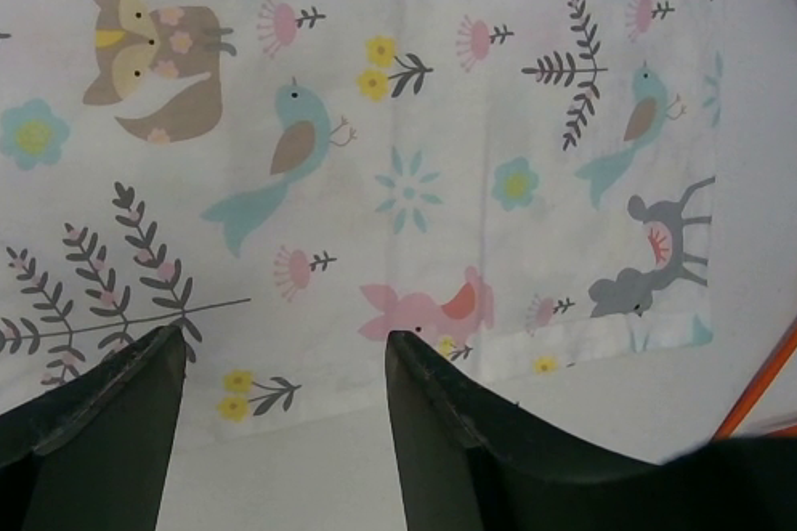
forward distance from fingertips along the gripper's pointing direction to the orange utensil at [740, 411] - 10.1 centimetres
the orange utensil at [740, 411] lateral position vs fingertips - right by 28.1 centimetres
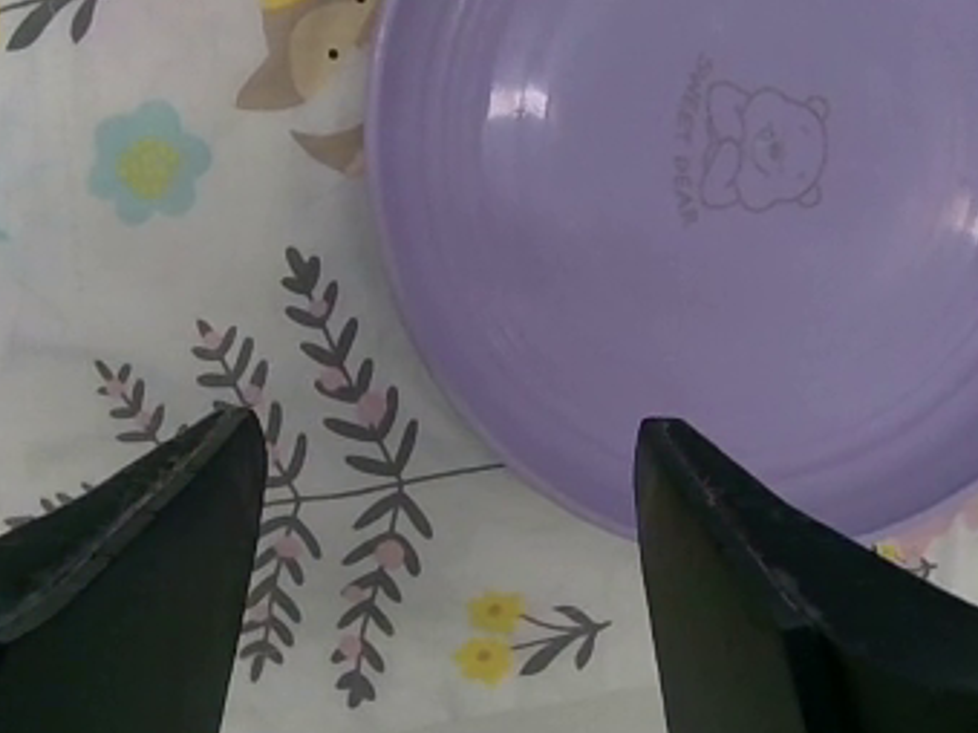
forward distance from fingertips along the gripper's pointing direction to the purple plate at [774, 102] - 13.2 centimetres
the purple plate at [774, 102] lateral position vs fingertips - right by 7.5 centimetres
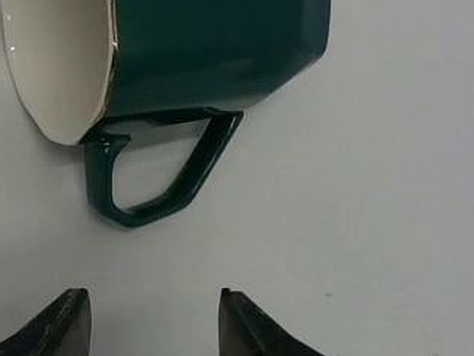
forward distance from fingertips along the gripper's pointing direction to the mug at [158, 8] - 7.9 centimetres
